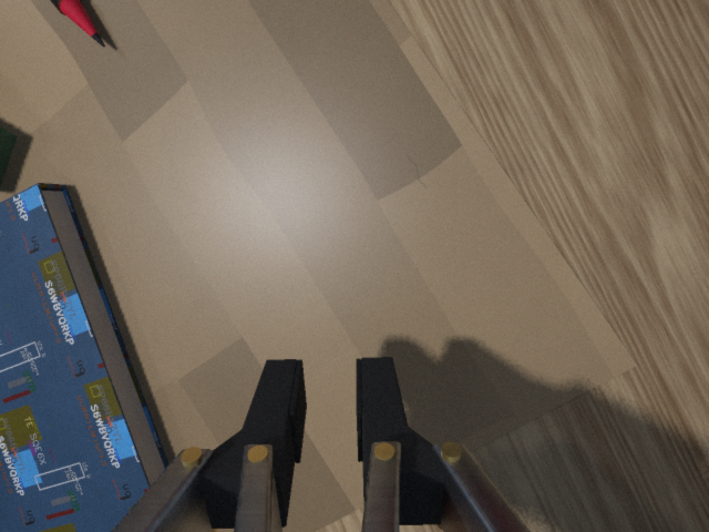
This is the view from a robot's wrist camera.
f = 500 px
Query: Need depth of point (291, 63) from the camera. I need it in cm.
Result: 19.3
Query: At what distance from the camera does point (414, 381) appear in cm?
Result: 19.2
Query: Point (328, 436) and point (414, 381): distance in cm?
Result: 4.3
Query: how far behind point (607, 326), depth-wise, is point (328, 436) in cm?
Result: 3.1
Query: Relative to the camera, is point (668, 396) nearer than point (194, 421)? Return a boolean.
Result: True
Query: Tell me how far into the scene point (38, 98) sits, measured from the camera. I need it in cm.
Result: 22.4
